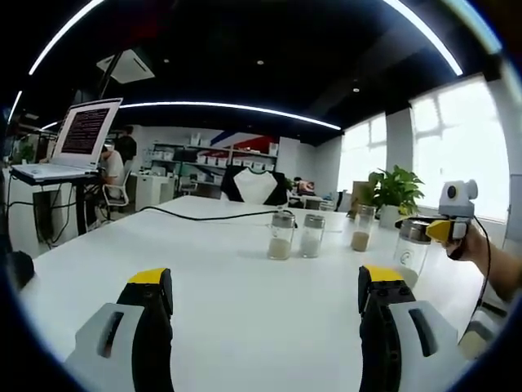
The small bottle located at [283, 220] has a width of 1.6 inches.
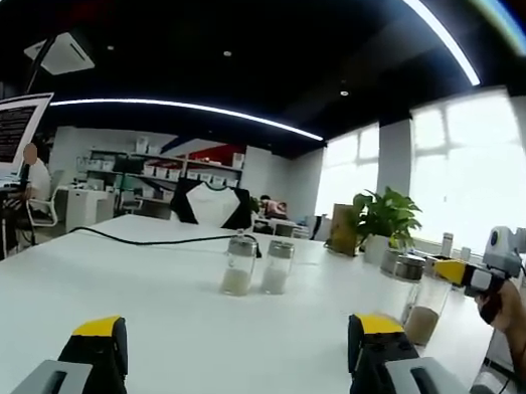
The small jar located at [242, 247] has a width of 1.6 inches.
